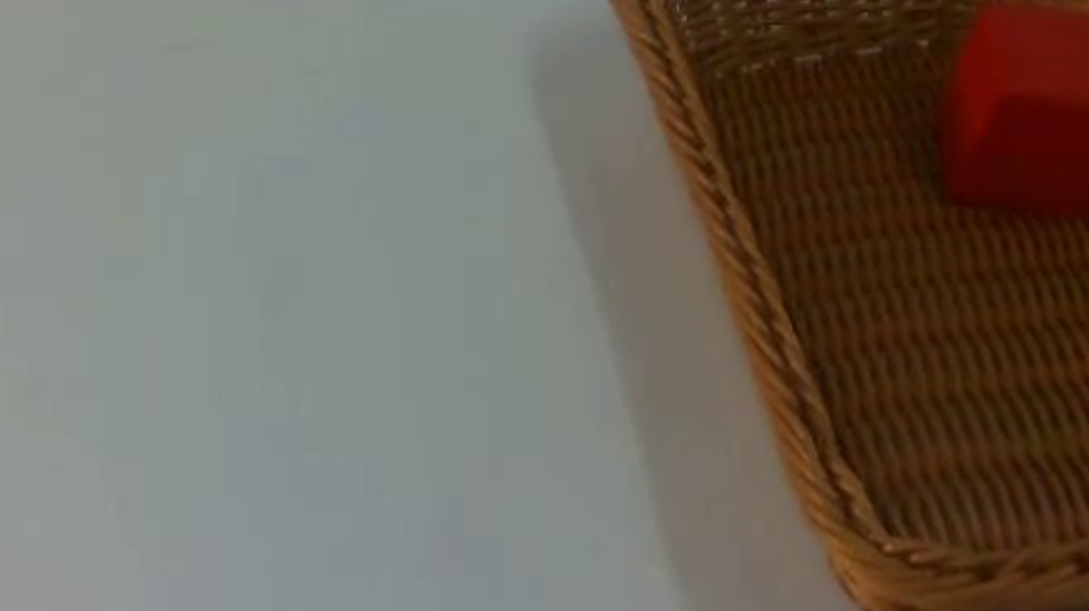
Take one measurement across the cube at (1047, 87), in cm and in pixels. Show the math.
Actual span ~ 7.2 cm
Edge pixels: (1030, 211), (1060, 4)
Apparent span = sqrt((1060 - 1030)**2 + (211 - 4)**2) = 209 px
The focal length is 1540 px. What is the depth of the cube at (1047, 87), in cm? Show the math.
Distance = focal length * actual span / apparent span = 1540 * 7.2 / 209 = 53.1 cm
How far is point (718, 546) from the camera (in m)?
0.48
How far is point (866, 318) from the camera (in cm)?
52.5
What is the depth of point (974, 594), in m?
0.41
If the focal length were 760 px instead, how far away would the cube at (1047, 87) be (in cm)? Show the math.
Distance = focal length * actual span / apparent span = 760 * 7.2 / 209 = 26.2 cm
